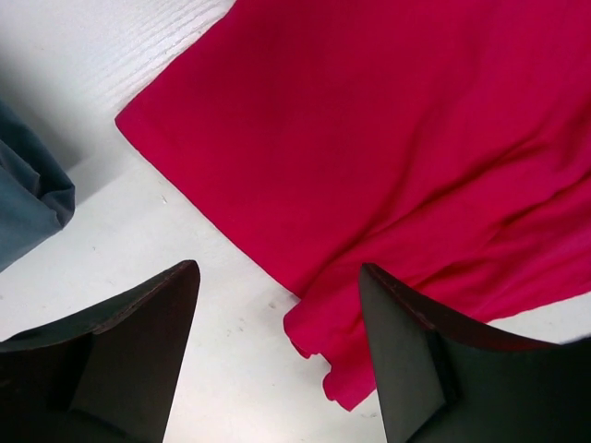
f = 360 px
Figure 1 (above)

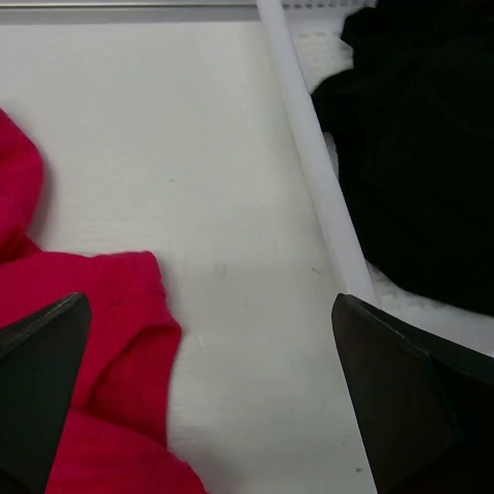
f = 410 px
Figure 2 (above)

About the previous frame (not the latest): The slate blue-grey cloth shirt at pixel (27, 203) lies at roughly 17.0 cm from the camera.
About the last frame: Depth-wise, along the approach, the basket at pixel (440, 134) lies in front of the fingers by 13.5 cm.
